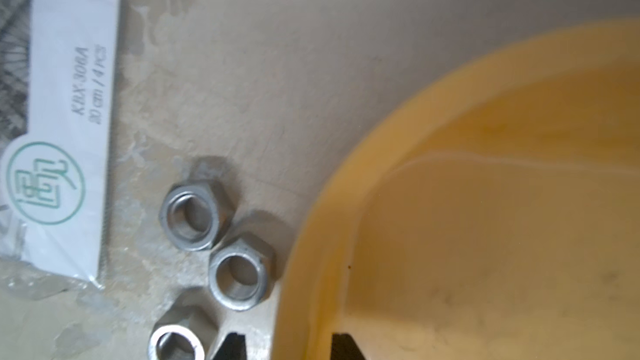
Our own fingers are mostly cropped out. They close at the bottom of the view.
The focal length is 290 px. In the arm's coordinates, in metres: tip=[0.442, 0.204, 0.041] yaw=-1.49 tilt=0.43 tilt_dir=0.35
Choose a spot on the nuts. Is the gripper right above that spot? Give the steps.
Nuts: at (240, 270)
Where the gripper would land: (297, 316)
Error right in the picture ≈ -0.023 m
Error up in the picture ≈ 0.017 m
Picture right, in the arm's axes = (cos(yaw), sin(yaw)) = (cos(-1.49), sin(-1.49)) = (0.081, -0.997)
Picture up, in the arm's axes = (-sin(yaw), cos(yaw)) = (0.997, 0.081)
Move = error right × picture right + error up × picture up = -0.023 × (0.081, -0.997) + 0.017 × (0.997, 0.081) = (0.015, 0.024) m
New position = tip + move = (0.442, 0.204) + (0.015, 0.024) = (0.457, 0.228) m
Distance to move = √(0.015² + 0.024²) = 0.028 m
Lined up (within 0.02 m)? 0.028 ≥ 0.02, so no
